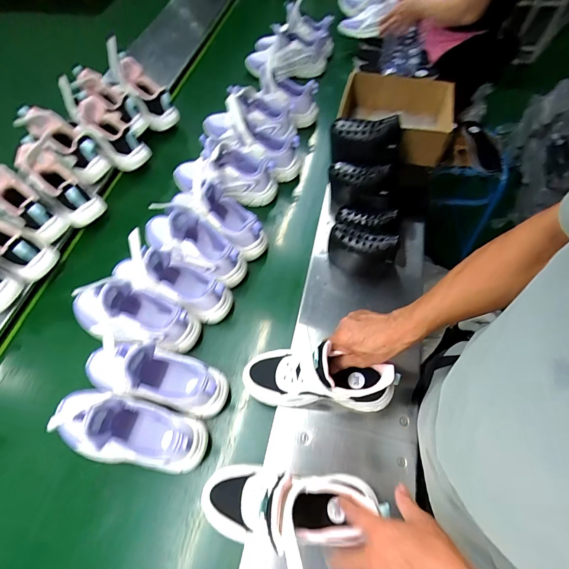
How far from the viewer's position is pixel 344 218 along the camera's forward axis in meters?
0.700

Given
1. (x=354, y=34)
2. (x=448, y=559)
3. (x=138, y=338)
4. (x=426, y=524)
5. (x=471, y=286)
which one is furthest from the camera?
(x=354, y=34)

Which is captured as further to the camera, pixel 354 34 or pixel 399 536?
pixel 354 34

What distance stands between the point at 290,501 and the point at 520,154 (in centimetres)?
181.8

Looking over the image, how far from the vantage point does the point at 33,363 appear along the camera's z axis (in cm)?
68.0

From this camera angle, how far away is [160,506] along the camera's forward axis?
51.4 cm

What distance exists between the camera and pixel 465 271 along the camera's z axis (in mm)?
416

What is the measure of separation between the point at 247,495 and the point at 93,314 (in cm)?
42.9

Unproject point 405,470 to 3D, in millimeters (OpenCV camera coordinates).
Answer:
(186, 286, 501)

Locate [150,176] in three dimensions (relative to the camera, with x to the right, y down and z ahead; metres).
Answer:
(-0.363, -0.291, 0.881)

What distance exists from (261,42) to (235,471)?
1228mm

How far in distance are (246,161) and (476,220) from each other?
854 millimetres

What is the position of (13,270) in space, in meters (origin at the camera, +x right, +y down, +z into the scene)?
(-0.551, -0.029, 0.661)

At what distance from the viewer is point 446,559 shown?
0.978ft

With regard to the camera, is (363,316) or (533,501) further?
(363,316)

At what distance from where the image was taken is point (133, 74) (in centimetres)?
86.3

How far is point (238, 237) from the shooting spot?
2.198 ft

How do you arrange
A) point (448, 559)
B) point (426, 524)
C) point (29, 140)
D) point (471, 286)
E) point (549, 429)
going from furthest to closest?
point (29, 140)
point (471, 286)
point (426, 524)
point (448, 559)
point (549, 429)

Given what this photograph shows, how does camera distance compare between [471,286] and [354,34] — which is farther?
[354,34]

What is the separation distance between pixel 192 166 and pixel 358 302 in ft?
1.637

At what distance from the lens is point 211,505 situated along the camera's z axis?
0.450m

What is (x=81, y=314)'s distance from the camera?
625 mm

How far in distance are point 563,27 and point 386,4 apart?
5.589 ft
